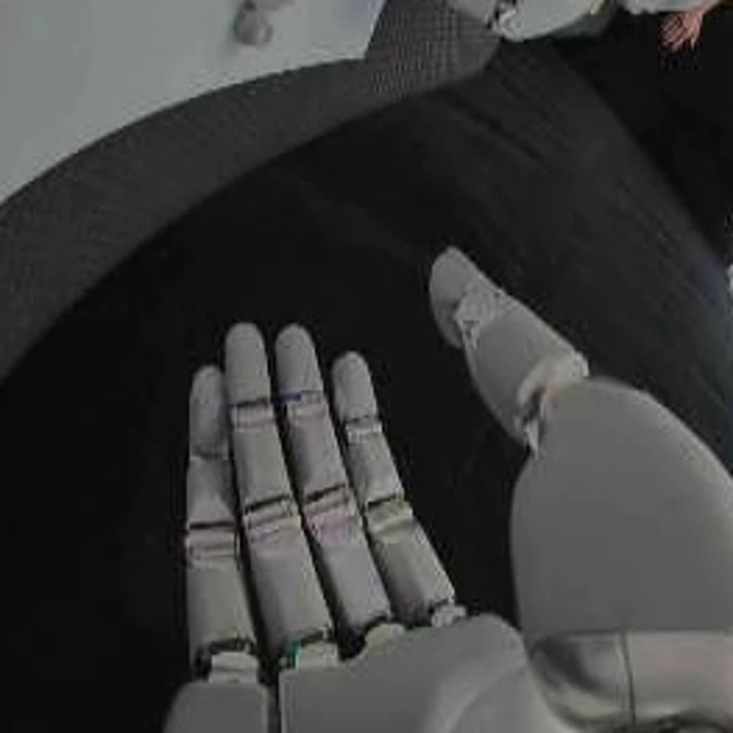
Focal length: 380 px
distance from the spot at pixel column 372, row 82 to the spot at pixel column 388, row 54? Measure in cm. approx. 3.4 centimetres
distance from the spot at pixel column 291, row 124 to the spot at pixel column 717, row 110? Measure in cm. approx. 305.9 centimetres
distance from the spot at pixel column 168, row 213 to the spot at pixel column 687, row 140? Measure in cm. approx. 315.4 centimetres
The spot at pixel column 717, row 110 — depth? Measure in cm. approx. 163.0 centimetres
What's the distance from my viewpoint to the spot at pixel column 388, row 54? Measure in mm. approx. 401 millimetres
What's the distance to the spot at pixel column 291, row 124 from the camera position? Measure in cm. approx. 34.4 centimetres
